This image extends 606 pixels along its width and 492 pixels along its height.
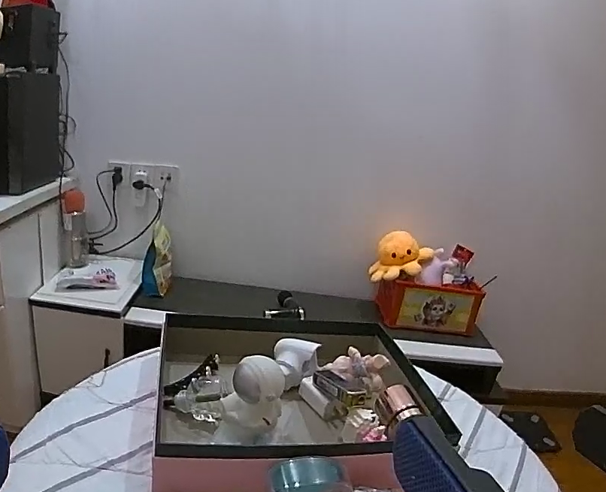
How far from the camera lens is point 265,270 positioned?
5.304 ft

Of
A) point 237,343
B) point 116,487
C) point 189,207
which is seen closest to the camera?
point 116,487

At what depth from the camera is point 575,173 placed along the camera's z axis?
1600mm

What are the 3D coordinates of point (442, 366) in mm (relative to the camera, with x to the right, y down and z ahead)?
(440, 355, 1346)

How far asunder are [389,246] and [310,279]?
12.85 inches

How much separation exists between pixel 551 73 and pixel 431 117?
56.3 cm

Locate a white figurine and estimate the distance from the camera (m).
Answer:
[255,393], 0.370 m

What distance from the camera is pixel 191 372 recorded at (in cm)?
51.7

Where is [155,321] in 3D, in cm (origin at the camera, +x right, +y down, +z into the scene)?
(-42.0, 21.4, 126.3)

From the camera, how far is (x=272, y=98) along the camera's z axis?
4.795 feet

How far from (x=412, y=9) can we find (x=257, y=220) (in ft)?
3.020

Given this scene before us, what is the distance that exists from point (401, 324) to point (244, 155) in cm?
74.8

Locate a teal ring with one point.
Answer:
(305, 487)

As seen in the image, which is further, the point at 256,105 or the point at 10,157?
the point at 256,105

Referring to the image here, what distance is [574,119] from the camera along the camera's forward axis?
154.3 centimetres

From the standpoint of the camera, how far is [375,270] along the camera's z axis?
151.0 centimetres

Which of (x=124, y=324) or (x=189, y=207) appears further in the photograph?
(x=189, y=207)

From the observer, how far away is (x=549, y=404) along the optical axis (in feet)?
6.106

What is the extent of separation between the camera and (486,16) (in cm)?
142.5
